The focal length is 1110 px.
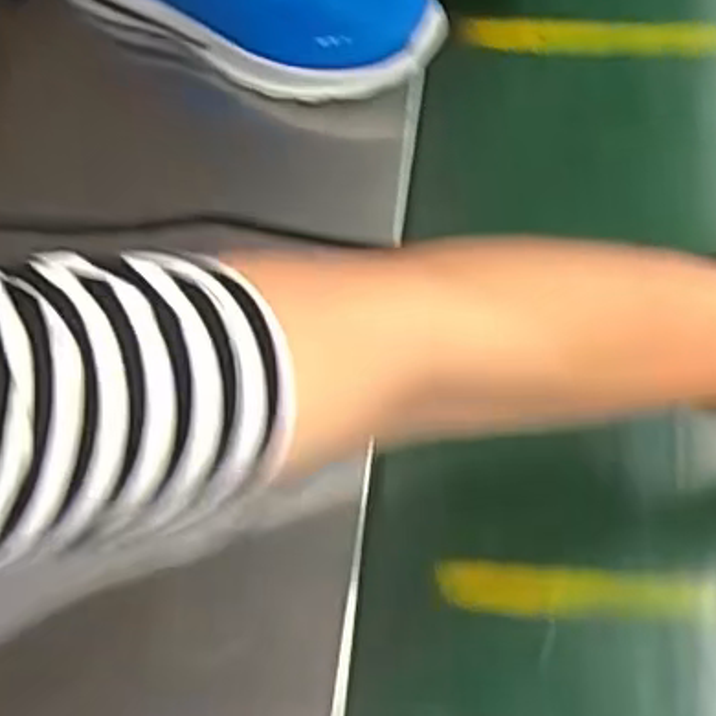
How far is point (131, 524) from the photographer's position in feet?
0.95

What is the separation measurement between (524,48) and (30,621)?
17.16 inches

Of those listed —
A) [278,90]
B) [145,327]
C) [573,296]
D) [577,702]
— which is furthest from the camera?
[278,90]

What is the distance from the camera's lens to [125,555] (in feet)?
1.81

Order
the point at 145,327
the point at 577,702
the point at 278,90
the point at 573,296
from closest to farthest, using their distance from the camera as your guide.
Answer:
the point at 145,327, the point at 573,296, the point at 577,702, the point at 278,90

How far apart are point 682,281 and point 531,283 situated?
5.9cm

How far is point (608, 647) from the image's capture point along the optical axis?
1.790 ft

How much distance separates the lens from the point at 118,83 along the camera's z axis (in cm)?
147.7

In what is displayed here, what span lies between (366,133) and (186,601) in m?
0.29

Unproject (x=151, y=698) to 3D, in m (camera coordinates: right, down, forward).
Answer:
(-0.098, 0.162, 0.547)

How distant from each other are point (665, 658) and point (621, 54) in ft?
1.19

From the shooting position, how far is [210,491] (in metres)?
0.29

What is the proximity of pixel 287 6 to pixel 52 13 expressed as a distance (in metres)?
0.94

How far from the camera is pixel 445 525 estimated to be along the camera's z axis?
1.938 feet

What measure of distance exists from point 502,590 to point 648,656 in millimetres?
78

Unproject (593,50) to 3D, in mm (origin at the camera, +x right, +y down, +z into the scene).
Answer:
(148, -193, 679)

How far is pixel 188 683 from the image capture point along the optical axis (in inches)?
21.63

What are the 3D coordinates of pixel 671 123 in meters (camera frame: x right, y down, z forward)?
(0.205, -0.153, 0.706)

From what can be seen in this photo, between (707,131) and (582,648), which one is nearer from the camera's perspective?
(582,648)

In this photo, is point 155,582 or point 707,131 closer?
point 155,582

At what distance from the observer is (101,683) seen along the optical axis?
1.796 feet

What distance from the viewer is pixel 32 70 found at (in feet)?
5.00
